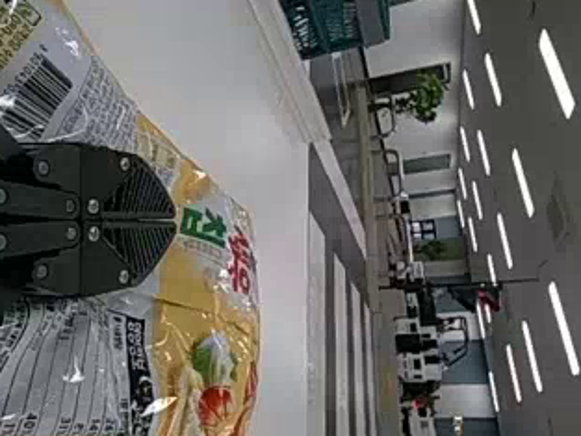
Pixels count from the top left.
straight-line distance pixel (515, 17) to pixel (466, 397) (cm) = 1145.5
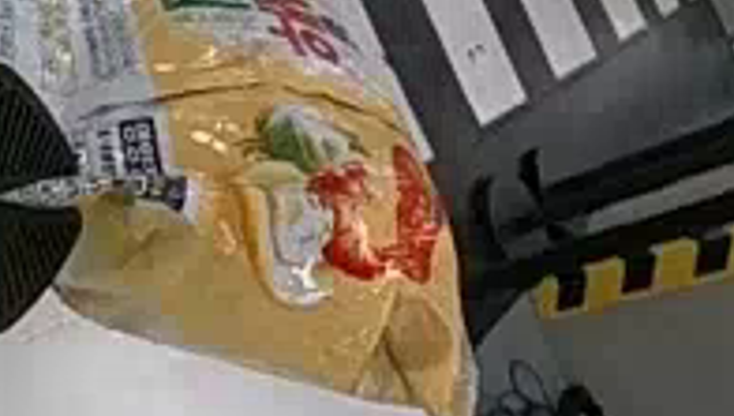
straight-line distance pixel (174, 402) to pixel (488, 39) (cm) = 241.5
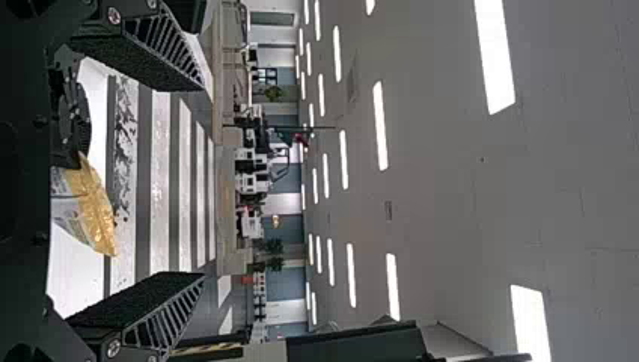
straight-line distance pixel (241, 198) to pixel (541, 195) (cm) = 923.8
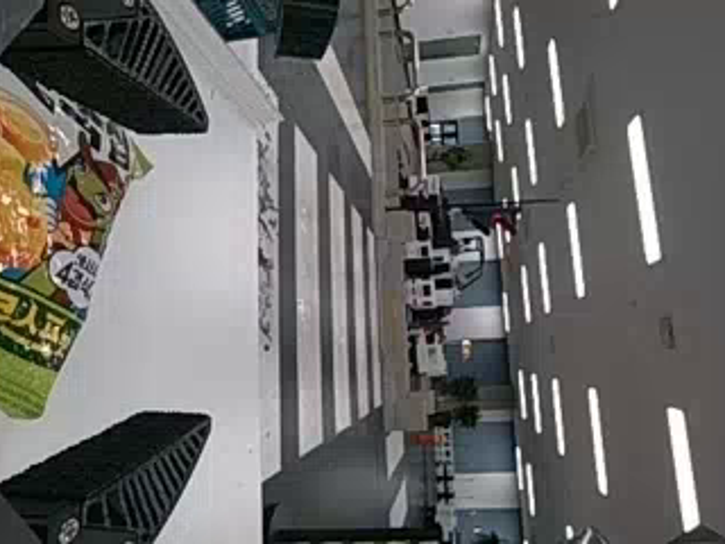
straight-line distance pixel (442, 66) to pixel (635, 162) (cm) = 1051.4
